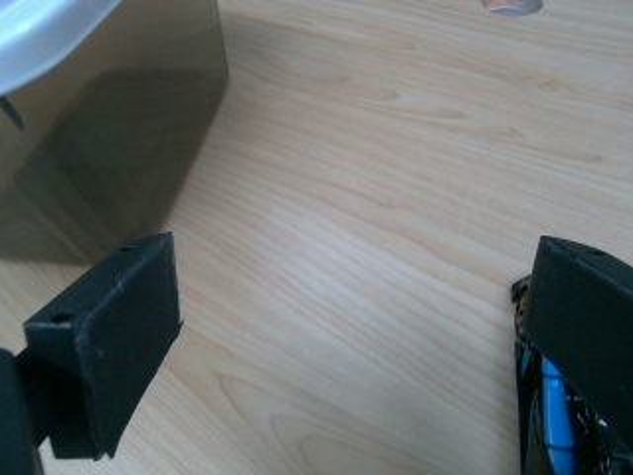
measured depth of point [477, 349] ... 19 cm
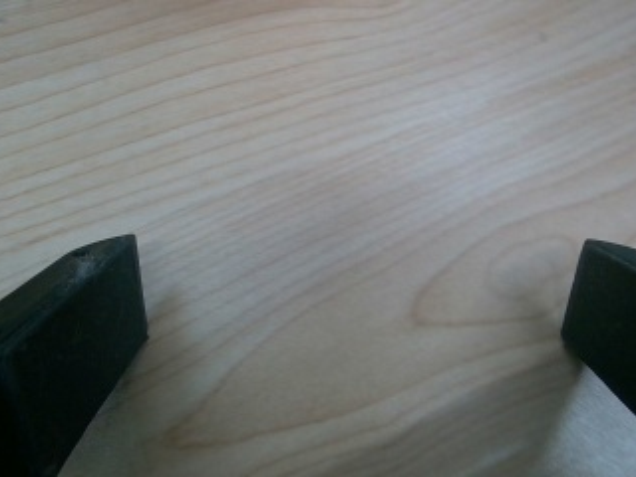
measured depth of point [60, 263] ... 7 cm
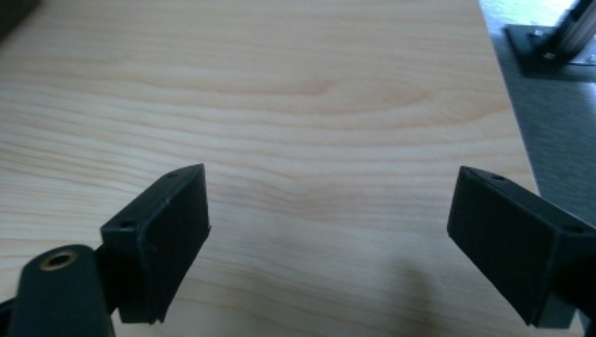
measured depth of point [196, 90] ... 17 cm
